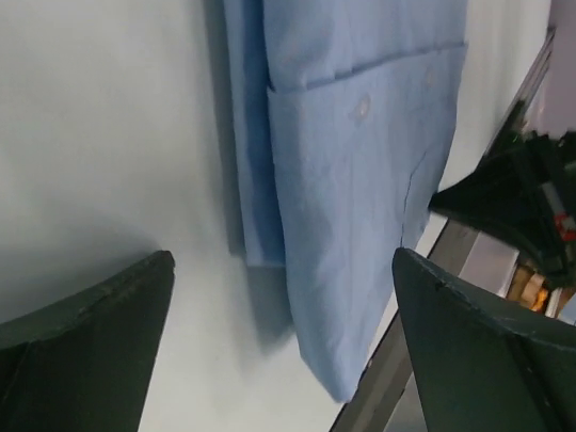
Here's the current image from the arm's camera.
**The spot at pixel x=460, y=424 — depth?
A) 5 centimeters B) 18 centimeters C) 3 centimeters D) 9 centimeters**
D

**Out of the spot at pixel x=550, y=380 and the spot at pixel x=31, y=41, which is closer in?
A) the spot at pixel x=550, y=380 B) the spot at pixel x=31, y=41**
A

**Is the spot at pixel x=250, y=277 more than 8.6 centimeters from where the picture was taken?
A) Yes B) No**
A

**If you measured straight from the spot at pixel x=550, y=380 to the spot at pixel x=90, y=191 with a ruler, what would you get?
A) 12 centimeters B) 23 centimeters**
A

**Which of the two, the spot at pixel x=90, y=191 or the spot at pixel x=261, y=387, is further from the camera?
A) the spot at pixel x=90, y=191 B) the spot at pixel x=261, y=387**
B

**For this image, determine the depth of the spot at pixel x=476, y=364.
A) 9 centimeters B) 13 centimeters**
A

